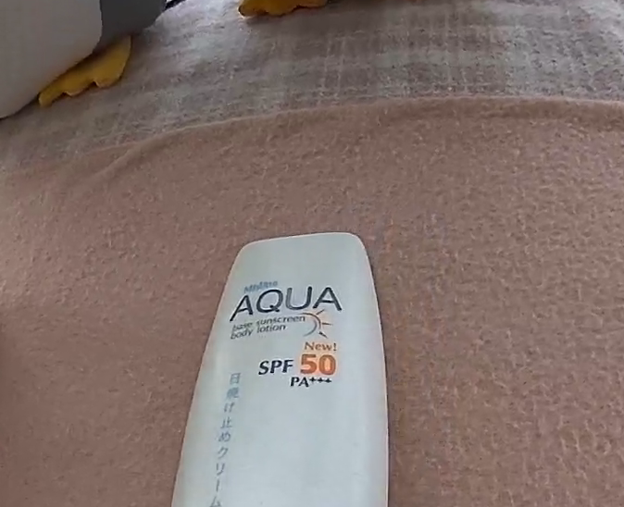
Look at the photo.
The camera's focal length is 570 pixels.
* **range offset the surface at 529,55 behind the surface at 456,251:** 4.7 centimetres
* **camera range to the surface at 566,486:** 11.6 centimetres
* **nearer item, the surface at 168,491 vs the surface at 339,48:** The surface at 168,491
* **the surface at 181,31 distance from viewpoint:** 28.8 centimetres
* **camera-to-surface at 82,312 distance:** 18.8 centimetres
* **the surface at 168,491–the surface at 82,312 distance:** 7.7 centimetres
